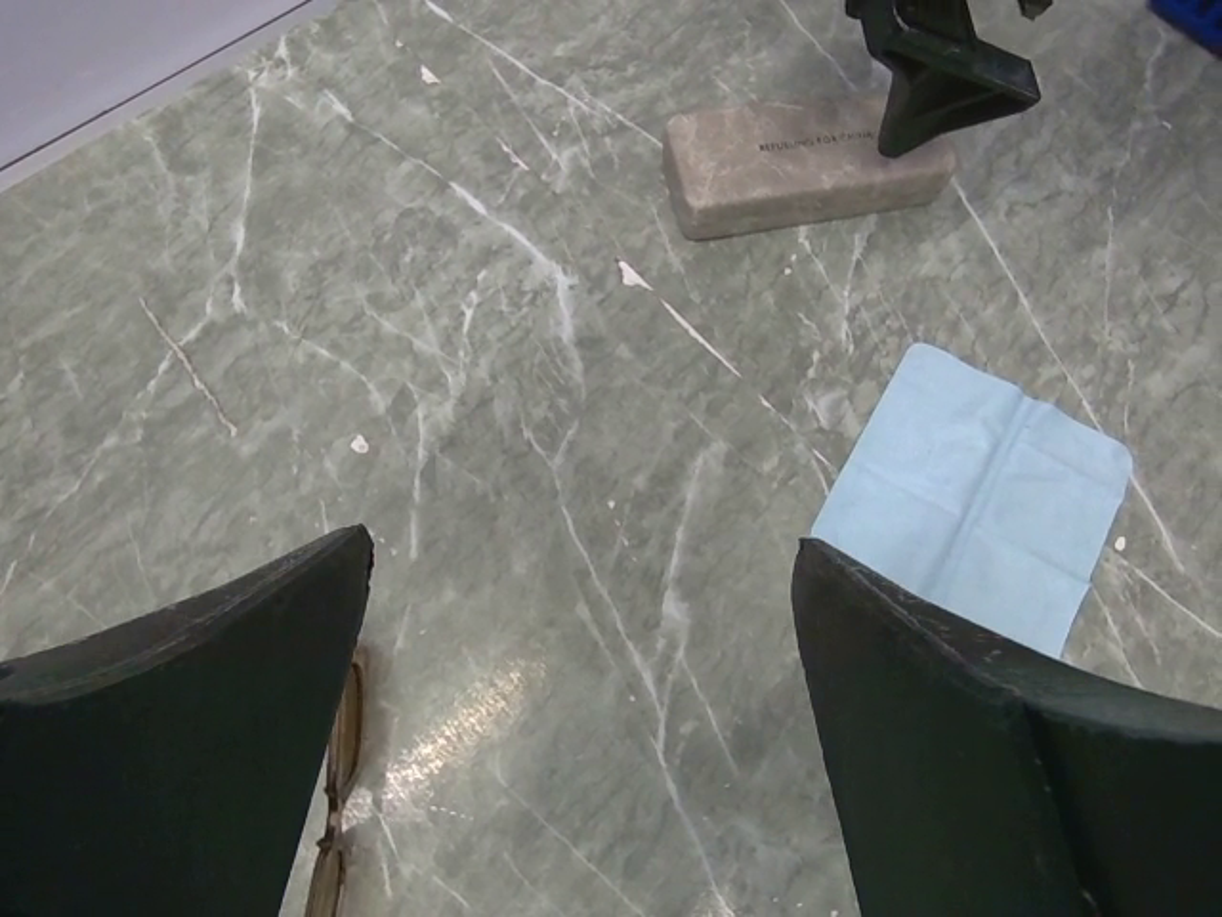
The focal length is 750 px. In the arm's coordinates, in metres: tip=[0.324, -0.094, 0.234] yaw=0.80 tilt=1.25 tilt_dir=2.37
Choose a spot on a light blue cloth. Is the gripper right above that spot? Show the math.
Light blue cloth: at (974, 495)
Where the gripper would land: (596, 670)
Gap right in the picture ≈ 0.196 m
Gap up in the picture ≈ 0.090 m
Picture right, in the arm's axes = (cos(yaw), sin(yaw)) = (cos(0.80), sin(0.80)) = (0.697, 0.717)
Picture up, in the arm's axes = (-sin(yaw), cos(yaw)) = (-0.717, 0.697)
Move = gap right × picture right + gap up × picture up = 0.196 × (0.697, 0.717) + 0.090 × (-0.717, 0.697) = (0.072, 0.203) m
Target = tip + move = (0.324, -0.094) + (0.072, 0.203) = (0.396, 0.109) m
Length of the move = √(0.072² + 0.203²) = 0.215 m
Lined up (within 0.02 m)? 0.215 ≥ 0.02, so no
